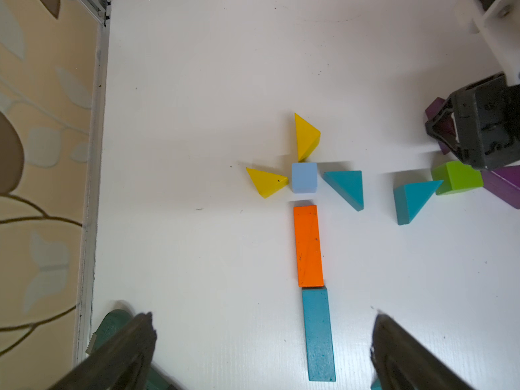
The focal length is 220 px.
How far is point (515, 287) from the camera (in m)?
0.23
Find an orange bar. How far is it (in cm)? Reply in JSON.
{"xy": [306, 220], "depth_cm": 27.1}
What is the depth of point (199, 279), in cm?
29.9
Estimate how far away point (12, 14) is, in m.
0.31
